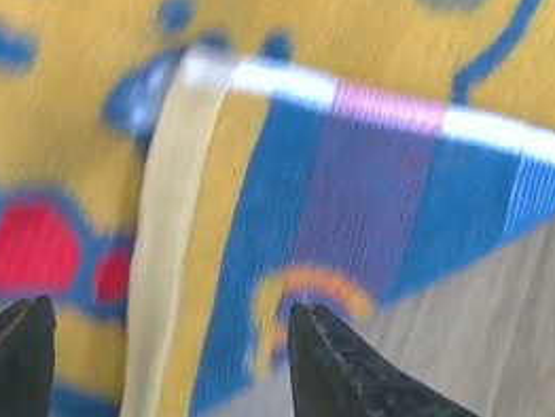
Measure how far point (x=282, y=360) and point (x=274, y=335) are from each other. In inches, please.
0.4 inches.
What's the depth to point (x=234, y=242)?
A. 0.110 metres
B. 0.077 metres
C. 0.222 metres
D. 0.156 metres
C. 0.222 metres
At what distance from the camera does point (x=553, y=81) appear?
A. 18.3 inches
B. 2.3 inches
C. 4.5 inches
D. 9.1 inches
D. 9.1 inches
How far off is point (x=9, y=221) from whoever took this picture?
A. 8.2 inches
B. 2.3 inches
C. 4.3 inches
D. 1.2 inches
A. 8.2 inches
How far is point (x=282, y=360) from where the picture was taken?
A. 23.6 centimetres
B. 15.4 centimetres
A. 23.6 centimetres
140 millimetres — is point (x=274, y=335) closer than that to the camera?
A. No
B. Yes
A. No
